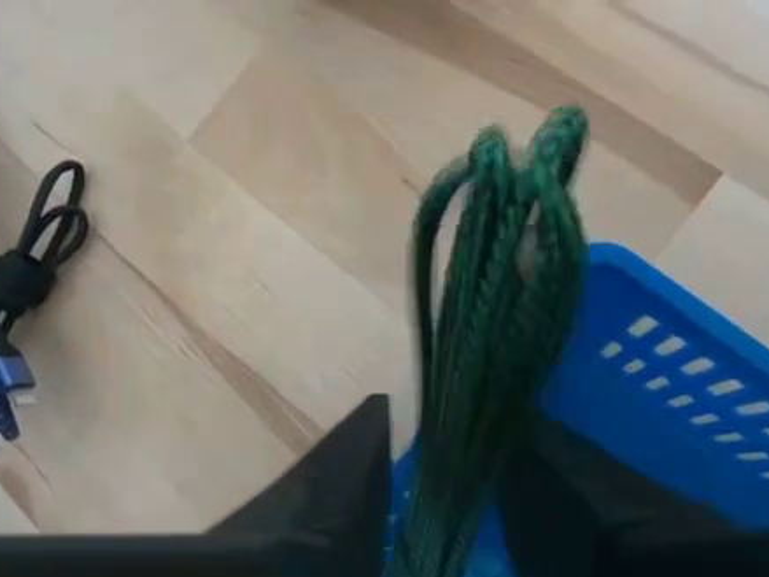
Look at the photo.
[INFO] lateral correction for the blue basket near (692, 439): right
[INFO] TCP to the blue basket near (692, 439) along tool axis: 0.035 m
